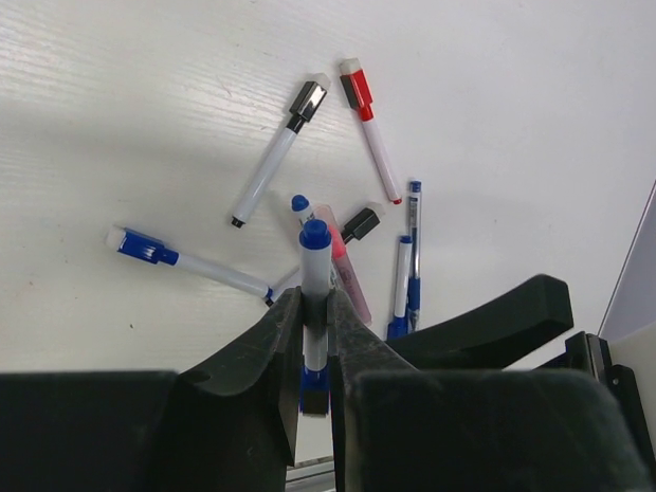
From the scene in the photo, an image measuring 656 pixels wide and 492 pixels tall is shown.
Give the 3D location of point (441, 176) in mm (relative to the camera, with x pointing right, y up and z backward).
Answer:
(95, 58, -346)

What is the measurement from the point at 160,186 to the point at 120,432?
9.11 inches

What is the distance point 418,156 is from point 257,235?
14.3 centimetres

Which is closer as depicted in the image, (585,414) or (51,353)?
(585,414)

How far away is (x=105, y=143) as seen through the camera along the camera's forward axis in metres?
0.223

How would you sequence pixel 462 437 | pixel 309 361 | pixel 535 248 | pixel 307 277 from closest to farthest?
pixel 462 437 < pixel 307 277 < pixel 309 361 < pixel 535 248

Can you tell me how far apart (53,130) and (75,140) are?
10mm

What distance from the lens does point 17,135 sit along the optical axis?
0.671 ft

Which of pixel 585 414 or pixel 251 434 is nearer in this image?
pixel 585 414

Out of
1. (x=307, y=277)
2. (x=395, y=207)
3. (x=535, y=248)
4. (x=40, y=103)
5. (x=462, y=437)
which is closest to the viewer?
(x=462, y=437)

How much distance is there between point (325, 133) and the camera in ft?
0.932

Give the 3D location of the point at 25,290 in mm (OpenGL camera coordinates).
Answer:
(-164, -24, -224)

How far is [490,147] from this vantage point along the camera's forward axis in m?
0.364

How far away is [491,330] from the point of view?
6.00 inches

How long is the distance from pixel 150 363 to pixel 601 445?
28.3 centimetres

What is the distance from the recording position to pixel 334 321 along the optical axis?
109mm

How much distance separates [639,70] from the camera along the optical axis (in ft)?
1.443

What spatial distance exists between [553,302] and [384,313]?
8.73 inches

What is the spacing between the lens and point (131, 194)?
0.776 ft

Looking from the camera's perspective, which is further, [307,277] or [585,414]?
[307,277]

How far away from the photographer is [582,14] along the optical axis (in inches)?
14.67

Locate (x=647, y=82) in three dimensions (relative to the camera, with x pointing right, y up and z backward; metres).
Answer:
(0.353, 0.182, -0.453)
